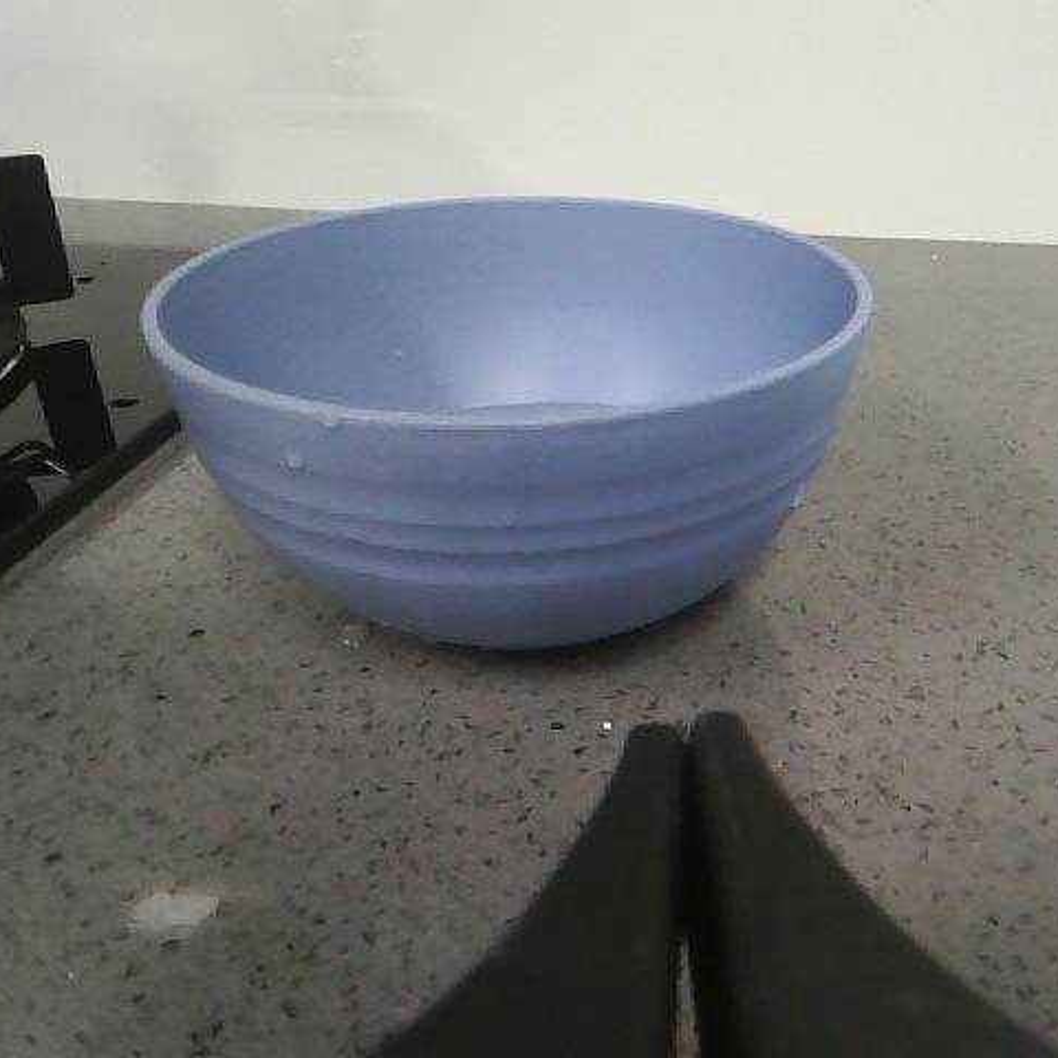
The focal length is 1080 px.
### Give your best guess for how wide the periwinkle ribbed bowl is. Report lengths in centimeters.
12.2

